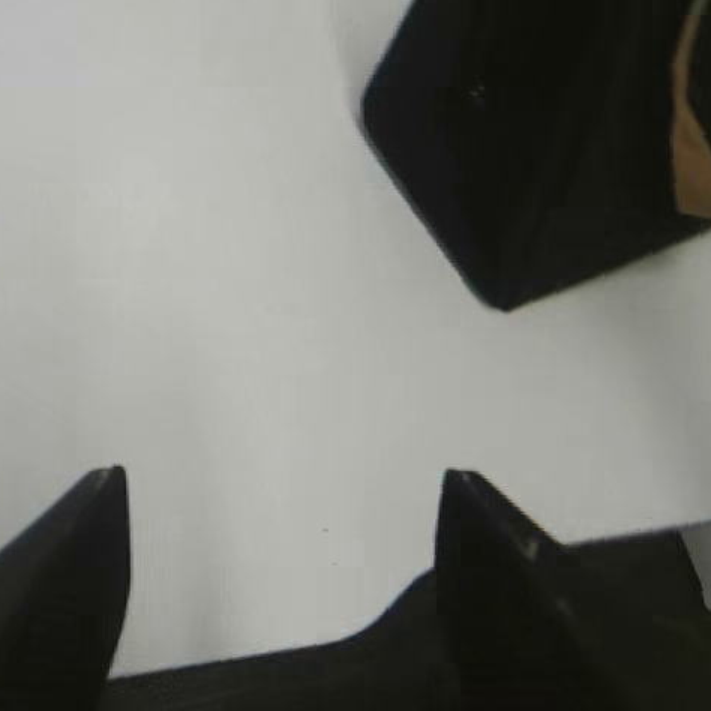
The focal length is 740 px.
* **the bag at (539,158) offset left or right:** 111 mm to the right
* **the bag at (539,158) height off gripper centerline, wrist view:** 26 mm up
